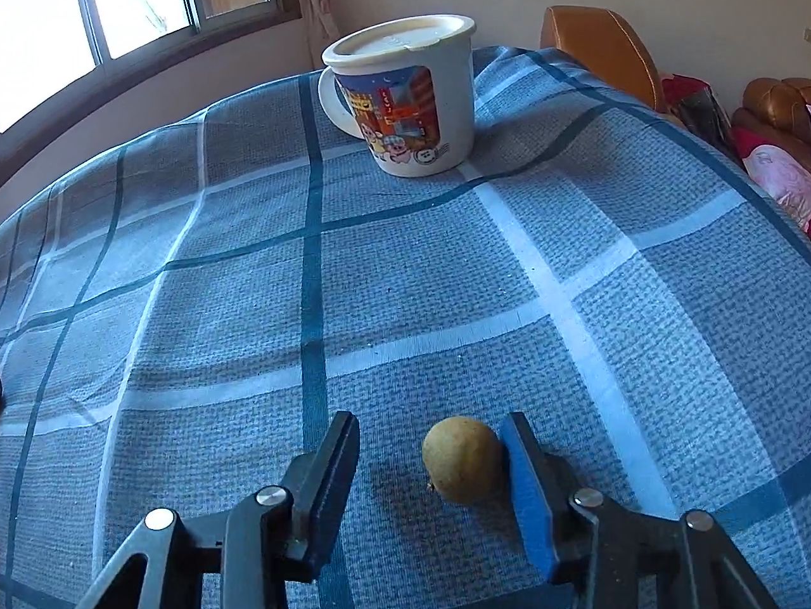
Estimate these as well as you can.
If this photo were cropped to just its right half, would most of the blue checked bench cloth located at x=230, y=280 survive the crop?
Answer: No.
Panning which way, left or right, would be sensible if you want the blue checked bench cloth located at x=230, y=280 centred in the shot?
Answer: Left.
